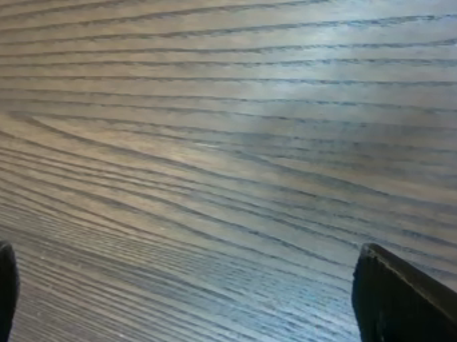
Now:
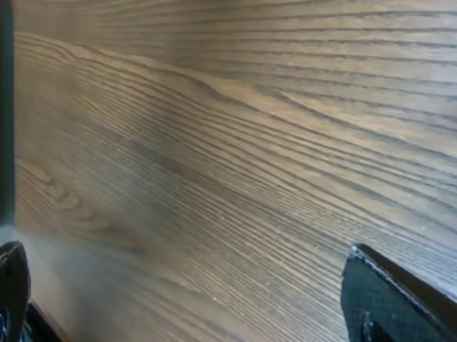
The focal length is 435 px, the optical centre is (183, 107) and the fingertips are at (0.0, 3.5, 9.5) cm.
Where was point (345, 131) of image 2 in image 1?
[91, 148]
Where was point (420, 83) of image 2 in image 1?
[145, 98]
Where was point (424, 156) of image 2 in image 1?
[155, 164]
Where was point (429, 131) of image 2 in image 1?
[156, 140]
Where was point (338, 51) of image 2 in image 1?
[78, 73]
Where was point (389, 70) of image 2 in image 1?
[121, 88]
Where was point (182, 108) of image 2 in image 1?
out of view
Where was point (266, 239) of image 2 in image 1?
[33, 268]
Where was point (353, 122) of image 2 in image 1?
[97, 139]
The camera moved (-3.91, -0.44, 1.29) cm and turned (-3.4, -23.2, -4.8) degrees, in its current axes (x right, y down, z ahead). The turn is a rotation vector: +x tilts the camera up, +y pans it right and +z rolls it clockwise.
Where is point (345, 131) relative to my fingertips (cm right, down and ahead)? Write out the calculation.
Same point in image 1: (91, 148)
Lens distortion: small
With the camera's turn undone = (91, 148) rotated by (3.4, 23.2, 4.8) degrees = (267, 121)
Shift in x = 267 - 345 = -78 px
Pixels from centre = 267 - 183 = 84 px
Depth = (focal length * move right - pixels from centre * move ahead) / shift = (435 * (-3.91) - 84 * 1.29) / (-78) = (-1700.85 - 108.36) / (-78) = -1809.21 / (-78) = 23.2 cm
Right of the camera = (x - centre x) * depth / focal length = (345 - 183) * 23.2 / 435 = 8.6 cm
Down from the camera = (y - centre y) * depth / focal length = (131 - 107) * 23.2 / 435 = 1.3 cm
Offset = (right, down, depth) - fingertips = (8.6, 1.3, 23.2) - (0.0, 3.5, 9.5) = (8.6, -2.2, 13.7) cm
Would closing now pinch that exact spot? no
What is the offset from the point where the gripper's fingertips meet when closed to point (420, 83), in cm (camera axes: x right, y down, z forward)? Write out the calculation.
Same point in image 1: (145, 98)
Lens distortion: small
With the camera's turn undone = (145, 98) rotated by (3.4, 23.2, 4.8) degrees = (328, 75)
Shift in x = 328 - 420 = -92 px
Pixels from centre = 328 - 183 = 145 px
Depth = (focal length * move right - pixels from centre * move ahead) / shift = (435 * (-3.91) - 145 * 1.29) / (-92) = (-1700.85 - 187.05) / (-92) = -1887.9 / (-92) = 20.5 cm
Right of the camera = (x - centre x) * depth / focal length = (420 - 183) * 20.5 / 435 = 11.2 cm
Down from the camera = (y - centre y) * depth / focal length = (83 - 107) * 20.5 / 435 = -1.1 cm
Offset = (right, down, depth) - fingertips = (11.2, -1.1, 20.5) - (0.0, 3.5, 9.5) = (11.2, -4.6, 11.0) cm
Would closing now pinch that exact spot? no
